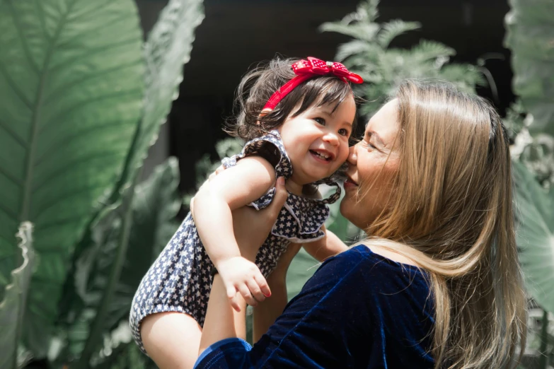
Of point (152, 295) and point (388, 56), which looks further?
point (388, 56)

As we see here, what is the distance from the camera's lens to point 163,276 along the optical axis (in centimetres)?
122

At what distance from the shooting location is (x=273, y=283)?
1364 millimetres

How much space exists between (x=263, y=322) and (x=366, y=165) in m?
0.41

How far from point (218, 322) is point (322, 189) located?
868 millimetres

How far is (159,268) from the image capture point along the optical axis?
125cm

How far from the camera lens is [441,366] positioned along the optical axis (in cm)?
106

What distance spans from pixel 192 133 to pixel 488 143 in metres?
4.94

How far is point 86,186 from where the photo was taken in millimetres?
1957

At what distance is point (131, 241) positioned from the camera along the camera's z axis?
2.35m

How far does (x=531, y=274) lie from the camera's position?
2129mm

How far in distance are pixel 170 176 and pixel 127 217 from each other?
54 centimetres

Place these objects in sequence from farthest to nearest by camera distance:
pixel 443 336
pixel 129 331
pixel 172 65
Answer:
pixel 129 331
pixel 172 65
pixel 443 336

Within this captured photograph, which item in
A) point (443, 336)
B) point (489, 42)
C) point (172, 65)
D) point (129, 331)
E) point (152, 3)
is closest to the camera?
point (443, 336)

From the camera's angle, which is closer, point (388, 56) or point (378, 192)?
point (378, 192)

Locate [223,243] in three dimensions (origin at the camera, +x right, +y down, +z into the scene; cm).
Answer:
(-9, 9, 105)

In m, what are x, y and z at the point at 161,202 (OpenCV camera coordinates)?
(-0.41, 0.06, 2.34)

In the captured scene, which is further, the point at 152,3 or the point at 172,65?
the point at 152,3

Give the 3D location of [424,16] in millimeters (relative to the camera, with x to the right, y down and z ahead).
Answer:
(1083, -1237, 4801)

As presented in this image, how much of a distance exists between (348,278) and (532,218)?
1.39 metres

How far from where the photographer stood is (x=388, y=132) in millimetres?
1190

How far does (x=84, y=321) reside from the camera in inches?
88.4

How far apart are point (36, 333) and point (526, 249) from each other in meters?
1.59
